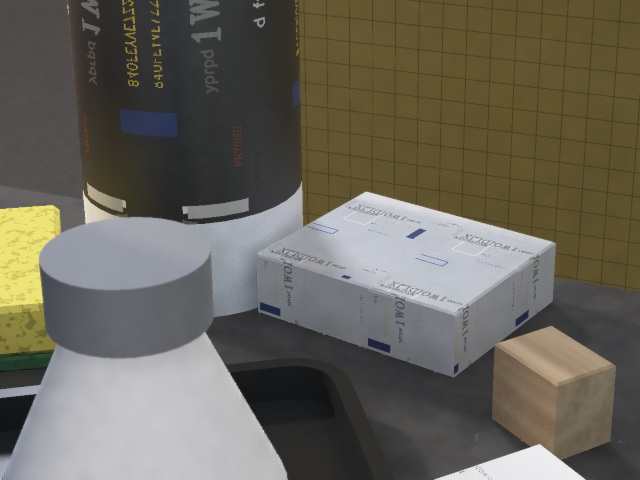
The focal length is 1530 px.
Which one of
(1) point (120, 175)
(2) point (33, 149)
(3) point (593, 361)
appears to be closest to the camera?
(3) point (593, 361)

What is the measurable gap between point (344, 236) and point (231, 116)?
7.0 cm

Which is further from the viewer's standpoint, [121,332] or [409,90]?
[409,90]

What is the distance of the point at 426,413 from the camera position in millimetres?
528

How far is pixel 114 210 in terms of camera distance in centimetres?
58.6

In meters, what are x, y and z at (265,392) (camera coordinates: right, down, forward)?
(-0.019, 0.053, 0.529)

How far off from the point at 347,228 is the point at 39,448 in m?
0.34

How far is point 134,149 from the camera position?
0.57 metres

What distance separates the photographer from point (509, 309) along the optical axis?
573 mm

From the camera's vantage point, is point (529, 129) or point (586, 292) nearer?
point (586, 292)

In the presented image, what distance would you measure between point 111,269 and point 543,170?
29.39 inches

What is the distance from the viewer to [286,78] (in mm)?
579

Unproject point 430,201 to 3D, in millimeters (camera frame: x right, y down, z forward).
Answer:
(74, -26, 1026)

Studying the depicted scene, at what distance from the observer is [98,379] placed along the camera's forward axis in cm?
26.4

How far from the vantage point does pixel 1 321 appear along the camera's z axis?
0.55 meters

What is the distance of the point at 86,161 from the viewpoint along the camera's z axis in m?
0.59

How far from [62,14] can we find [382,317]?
3294 mm

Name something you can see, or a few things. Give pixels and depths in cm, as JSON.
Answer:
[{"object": "box", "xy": [407, 281], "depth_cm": 56.2}]
